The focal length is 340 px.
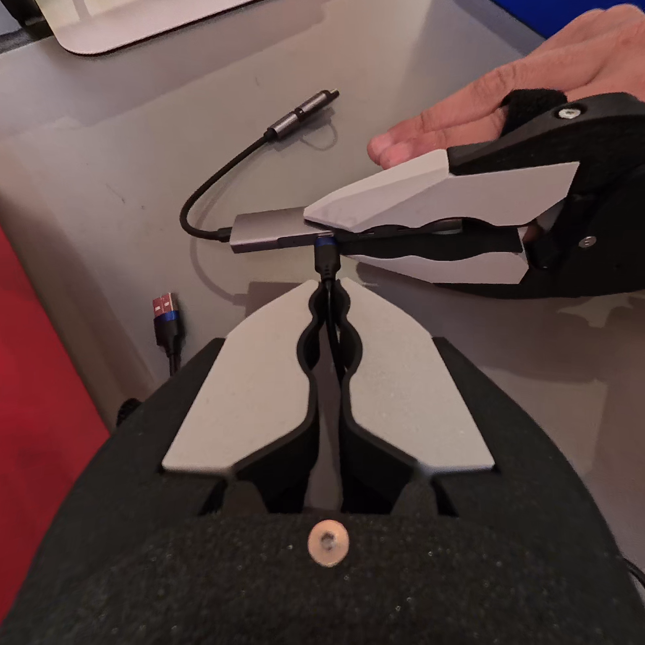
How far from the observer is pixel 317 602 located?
45 mm

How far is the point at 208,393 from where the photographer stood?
0.260 feet

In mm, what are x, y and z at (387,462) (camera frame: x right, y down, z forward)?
(13, 27, 67)

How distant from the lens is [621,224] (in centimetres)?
11.8

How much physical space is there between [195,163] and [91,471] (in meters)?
0.221

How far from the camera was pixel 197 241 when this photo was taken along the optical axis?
0.211m

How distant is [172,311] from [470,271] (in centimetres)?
15.4

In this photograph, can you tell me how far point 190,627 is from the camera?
0.044 meters

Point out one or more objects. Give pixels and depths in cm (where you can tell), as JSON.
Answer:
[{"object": "grey table", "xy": [149, 149], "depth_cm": 23.7}, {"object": "grey connector", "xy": [302, 114], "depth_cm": 23.1}, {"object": "thin black cable", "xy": [332, 334]}, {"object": "grey USB hub", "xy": [269, 230], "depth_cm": 15.6}]

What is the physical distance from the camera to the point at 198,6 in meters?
0.284

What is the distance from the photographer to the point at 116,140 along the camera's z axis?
24.0 centimetres

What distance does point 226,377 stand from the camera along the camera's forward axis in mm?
84

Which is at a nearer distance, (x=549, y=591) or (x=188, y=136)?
(x=549, y=591)

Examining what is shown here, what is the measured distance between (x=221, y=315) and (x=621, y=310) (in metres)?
0.230

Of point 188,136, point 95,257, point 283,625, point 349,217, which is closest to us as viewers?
point 283,625

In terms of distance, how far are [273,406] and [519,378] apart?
0.155 m

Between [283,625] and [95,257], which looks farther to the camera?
[95,257]

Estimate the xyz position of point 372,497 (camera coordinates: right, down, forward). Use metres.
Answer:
(0.024, 0.081, 0.161)
